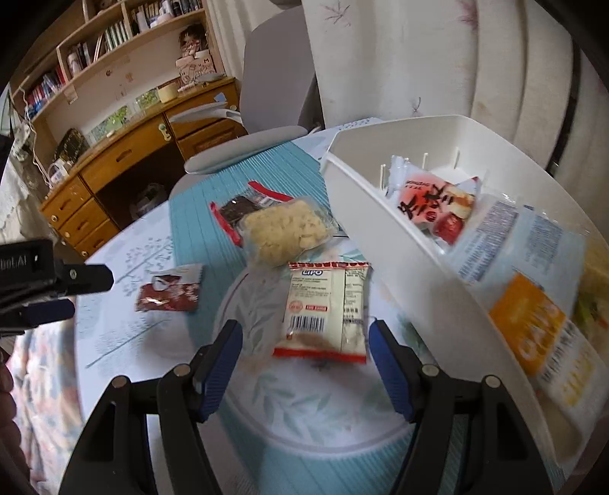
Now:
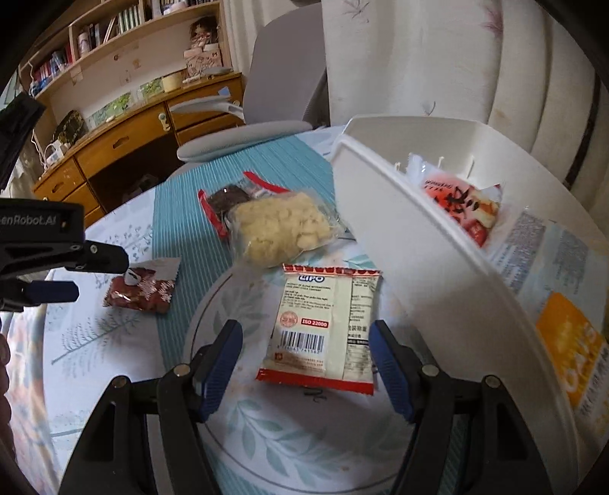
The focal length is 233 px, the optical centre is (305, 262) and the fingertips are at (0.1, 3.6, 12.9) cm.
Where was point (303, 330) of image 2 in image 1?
[307, 314]
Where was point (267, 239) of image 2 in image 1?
[273, 243]
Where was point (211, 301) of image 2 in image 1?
[231, 297]
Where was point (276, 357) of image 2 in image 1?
[287, 337]
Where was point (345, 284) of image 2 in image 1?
[340, 275]
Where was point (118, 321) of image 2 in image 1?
[151, 323]
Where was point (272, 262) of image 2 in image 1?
[280, 261]
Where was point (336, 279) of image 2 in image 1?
[332, 271]
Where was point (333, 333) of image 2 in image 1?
[331, 315]
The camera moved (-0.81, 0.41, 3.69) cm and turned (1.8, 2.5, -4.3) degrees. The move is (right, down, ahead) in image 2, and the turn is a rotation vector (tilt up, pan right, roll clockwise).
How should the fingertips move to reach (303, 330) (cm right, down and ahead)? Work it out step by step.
In image 1: (307, 314)
Lens distortion: small
Corrected for the turn = (307, 314) rotated by (-1.8, -2.5, 4.3) degrees = (293, 321)
Disparity in x = 293 - 303 = -10 px
Pixels from centre = 293 - 305 = -12 px
Depth = (focal length * move right - pixels from centre * move ahead) / disparity = (233 * (-0.81) - (-12) * 3.69) / (-10) = (-188.73 - (-44.28)) / (-10) = -144.45 / (-10) = 14.4 cm
Right of the camera: about -0.1 cm
Down from the camera: about 4.4 cm
From the fingertips = (right, down, depth) - fingertips = (-0.1, 4.4, 14.4) - (0.1, 3.6, 12.9) = (-0.2, 0.8, 1.5) cm
Between the fingers? maybe
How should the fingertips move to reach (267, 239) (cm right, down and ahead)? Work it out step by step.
In image 1: (273, 243)
Lens distortion: small
Corrected for the turn = (273, 243) rotated by (-1.8, -2.5, 4.3) degrees = (264, 248)
Disparity in y = 248 - 239 = 9 px, too small to triangulate
Depth by eye: about 16.6 cm
Right of the camera = (x - centre x) * depth / focal length = (267 - 305) * 16.6 / 233 = -2.7 cm
Down from the camera = (y - centre y) * depth / focal length = (239 - 262) * 16.6 / 233 = -1.6 cm
From the fingertips = (right, down, depth) - fingertips = (-2.7, -1.6, 16.6) - (0.1, 3.6, 12.9) = (-2.8, -5.2, 3.7) cm
Between the fingers? no
